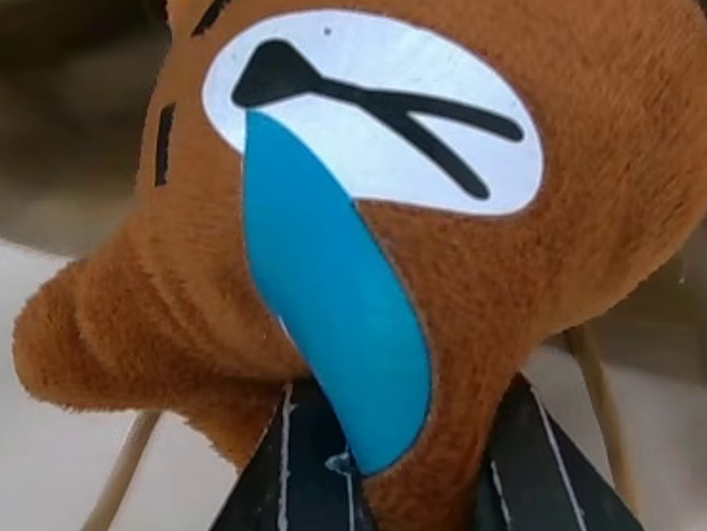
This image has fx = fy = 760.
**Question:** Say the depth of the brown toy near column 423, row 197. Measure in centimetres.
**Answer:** about 7.2 cm

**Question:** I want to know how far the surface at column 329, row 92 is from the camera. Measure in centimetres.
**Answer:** about 7.6 cm

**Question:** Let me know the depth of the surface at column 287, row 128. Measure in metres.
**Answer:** about 0.076 m

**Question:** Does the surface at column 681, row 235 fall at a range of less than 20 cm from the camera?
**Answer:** yes

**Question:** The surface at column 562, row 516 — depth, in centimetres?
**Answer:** about 6.5 cm

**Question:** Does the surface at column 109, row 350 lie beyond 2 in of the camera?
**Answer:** yes

